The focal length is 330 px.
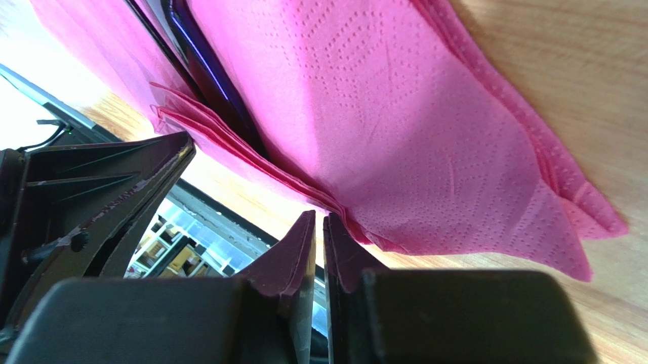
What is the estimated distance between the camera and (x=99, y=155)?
184 millimetres

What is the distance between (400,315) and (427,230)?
8.1 centimetres

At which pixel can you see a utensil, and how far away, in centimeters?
(209, 72), 11.1 centimeters

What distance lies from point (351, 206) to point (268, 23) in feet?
0.241

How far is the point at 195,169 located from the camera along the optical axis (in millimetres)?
271

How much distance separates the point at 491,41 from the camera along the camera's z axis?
0.056 meters

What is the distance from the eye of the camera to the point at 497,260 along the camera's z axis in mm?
107

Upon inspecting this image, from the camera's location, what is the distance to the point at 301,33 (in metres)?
0.077

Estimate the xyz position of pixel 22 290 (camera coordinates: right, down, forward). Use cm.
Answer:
(-11.7, 4.3, 12.8)

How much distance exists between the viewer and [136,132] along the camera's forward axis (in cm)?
29.3

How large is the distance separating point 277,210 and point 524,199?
6.40 inches

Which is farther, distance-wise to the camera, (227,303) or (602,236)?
(602,236)

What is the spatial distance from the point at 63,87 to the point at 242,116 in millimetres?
342

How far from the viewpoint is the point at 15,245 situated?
0.459 ft

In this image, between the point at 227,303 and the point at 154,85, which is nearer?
the point at 227,303

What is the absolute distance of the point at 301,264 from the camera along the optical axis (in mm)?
87

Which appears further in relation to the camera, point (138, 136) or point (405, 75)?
point (138, 136)

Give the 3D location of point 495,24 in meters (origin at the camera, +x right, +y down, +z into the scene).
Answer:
(0.029, -0.026, 0.053)
